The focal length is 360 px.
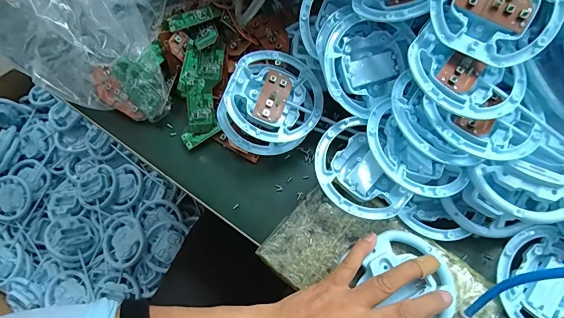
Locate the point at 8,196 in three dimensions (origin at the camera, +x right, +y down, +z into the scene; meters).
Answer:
(-0.656, 0.091, 0.854)

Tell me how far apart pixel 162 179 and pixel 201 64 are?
49.5cm

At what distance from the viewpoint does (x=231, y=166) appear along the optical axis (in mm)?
405

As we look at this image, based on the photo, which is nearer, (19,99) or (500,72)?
(500,72)

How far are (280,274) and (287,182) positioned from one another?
0.10m

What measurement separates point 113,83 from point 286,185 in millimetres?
242

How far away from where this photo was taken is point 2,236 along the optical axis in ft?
2.81

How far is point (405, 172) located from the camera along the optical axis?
0.31 meters

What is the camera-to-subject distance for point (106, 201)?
0.81 m

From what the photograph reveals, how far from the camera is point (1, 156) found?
88.6cm

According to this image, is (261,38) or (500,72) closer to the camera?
(500,72)

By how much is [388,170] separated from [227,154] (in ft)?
0.62

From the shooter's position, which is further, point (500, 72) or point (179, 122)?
point (179, 122)

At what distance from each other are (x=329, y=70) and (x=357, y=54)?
4.3cm

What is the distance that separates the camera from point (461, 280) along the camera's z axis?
0.33m

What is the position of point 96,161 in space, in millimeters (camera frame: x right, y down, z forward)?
(-447, 6, 859)

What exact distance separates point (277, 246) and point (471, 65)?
0.24 m

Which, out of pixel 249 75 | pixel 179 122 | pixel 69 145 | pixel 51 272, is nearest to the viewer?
pixel 249 75

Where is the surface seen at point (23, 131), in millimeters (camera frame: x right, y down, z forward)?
(-665, -71, 920)

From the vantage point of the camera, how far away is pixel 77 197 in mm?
819

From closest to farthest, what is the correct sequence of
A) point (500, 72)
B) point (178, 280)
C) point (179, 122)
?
point (500, 72) < point (179, 122) < point (178, 280)

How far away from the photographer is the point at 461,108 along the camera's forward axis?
292mm

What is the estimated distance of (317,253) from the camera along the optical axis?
34.2cm
